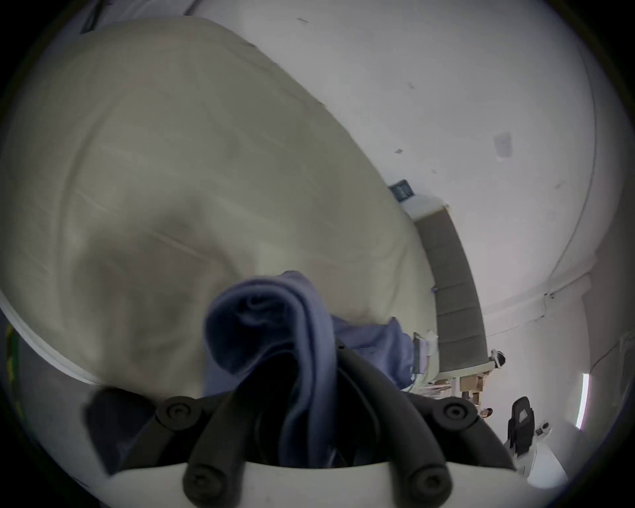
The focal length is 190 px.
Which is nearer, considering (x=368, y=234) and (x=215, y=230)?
(x=215, y=230)

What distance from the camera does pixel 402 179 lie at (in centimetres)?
118.9

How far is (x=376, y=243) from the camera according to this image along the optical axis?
58.9 centimetres

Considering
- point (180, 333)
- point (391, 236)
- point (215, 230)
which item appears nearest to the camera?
point (180, 333)

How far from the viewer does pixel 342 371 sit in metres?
0.073

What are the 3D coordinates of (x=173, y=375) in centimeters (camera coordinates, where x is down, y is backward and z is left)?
(11.2, -11.5, 13.3)

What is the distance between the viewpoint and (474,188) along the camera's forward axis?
1.111 metres

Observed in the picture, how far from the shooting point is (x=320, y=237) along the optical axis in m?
0.360

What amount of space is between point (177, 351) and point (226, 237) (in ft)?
0.460

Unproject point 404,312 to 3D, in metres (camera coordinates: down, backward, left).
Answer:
(0.207, -0.605, -0.310)

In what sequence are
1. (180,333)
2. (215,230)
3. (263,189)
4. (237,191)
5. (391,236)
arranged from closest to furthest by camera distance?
(180,333) < (215,230) < (237,191) < (263,189) < (391,236)

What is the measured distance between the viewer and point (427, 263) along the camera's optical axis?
3.664 ft

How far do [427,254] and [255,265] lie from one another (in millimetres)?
1268

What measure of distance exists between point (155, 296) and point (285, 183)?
0.281m

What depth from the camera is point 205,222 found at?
0.196m

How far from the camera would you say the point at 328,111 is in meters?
0.882

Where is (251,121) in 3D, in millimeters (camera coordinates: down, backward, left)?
(-279, -314, 139)

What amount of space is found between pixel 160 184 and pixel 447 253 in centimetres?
140.1

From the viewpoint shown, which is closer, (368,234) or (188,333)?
(188,333)

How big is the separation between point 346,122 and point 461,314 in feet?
4.235

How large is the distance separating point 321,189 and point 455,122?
112.4 centimetres

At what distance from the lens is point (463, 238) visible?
4.910 ft
